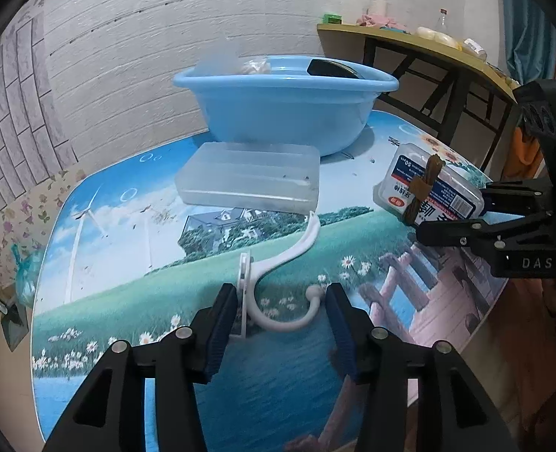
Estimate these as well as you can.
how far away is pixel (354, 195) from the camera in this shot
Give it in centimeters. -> 19.2 centimeters.
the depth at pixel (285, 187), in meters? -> 0.157 meters.
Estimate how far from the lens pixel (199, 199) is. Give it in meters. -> 0.178 meters.
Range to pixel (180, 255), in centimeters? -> 14.9 centimeters.
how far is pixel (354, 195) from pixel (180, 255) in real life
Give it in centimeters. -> 15.0 centimeters.
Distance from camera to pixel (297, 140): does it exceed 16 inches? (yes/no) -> No.
